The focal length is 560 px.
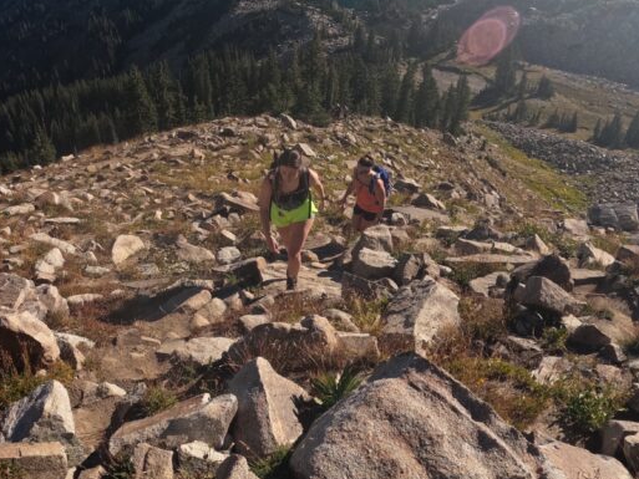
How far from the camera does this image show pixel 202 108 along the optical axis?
6892cm

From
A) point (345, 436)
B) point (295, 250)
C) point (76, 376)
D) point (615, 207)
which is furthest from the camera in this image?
point (615, 207)

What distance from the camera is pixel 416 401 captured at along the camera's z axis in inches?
228

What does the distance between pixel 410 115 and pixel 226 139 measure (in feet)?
181

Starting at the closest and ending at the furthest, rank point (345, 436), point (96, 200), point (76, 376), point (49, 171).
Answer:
1. point (345, 436)
2. point (76, 376)
3. point (96, 200)
4. point (49, 171)

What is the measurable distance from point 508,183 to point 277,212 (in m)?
41.5

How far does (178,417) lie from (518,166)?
7388 centimetres

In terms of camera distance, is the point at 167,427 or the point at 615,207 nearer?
the point at 167,427

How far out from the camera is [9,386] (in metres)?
6.78

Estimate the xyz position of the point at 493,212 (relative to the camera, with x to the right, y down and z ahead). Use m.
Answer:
(8.01, -1.30, 27.32)

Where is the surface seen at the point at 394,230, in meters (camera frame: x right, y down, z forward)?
(1.98, -0.25, 15.83)

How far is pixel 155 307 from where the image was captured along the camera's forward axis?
1039 cm

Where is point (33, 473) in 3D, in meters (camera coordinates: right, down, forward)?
(-3.01, 2.44, 5.62)

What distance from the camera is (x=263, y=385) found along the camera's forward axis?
642 centimetres

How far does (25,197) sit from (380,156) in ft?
65.3

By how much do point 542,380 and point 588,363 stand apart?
1323mm

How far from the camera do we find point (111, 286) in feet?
37.1

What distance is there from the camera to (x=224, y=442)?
6094 mm

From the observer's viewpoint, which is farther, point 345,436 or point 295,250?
point 295,250

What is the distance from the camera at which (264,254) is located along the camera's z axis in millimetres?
14146

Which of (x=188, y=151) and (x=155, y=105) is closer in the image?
(x=188, y=151)

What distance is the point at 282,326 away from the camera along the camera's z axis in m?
8.19

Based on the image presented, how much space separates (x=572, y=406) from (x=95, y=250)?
10.9 metres
